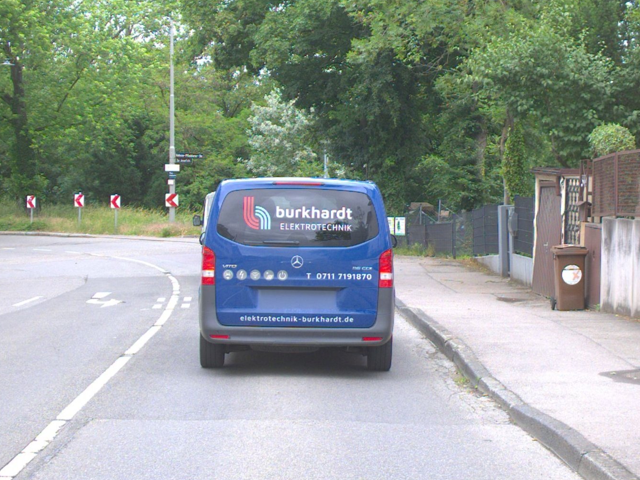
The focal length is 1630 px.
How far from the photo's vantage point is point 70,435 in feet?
36.5

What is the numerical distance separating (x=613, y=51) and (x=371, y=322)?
51.2 ft

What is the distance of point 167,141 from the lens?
71.3m

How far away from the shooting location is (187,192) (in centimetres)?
6405

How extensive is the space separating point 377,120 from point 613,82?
20872mm

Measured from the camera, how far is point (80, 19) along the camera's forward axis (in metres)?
68.8

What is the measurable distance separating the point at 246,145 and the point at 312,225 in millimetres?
57660

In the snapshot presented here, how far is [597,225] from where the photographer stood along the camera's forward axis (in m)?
23.7

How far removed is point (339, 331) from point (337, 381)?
0.60 m

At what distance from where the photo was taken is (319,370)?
15.7 meters

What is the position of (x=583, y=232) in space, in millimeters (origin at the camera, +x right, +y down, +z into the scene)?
(4119, -118, 25552)

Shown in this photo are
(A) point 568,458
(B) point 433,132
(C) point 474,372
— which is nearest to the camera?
(A) point 568,458

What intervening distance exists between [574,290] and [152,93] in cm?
5535

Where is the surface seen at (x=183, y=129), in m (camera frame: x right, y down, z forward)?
(-5.95, -4.79, 71.06)

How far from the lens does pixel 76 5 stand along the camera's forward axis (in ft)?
226

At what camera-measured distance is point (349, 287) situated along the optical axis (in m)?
14.6

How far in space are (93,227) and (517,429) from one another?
56.6 meters

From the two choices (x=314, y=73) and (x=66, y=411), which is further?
(x=314, y=73)

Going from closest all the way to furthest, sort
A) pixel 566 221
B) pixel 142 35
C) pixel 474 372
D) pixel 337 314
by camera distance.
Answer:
pixel 337 314 → pixel 474 372 → pixel 566 221 → pixel 142 35

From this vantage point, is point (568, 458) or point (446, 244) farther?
point (446, 244)

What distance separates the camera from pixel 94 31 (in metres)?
67.9

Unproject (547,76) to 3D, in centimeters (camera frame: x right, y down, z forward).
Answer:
(385, -274, 2762)

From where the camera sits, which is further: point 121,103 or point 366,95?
point 121,103
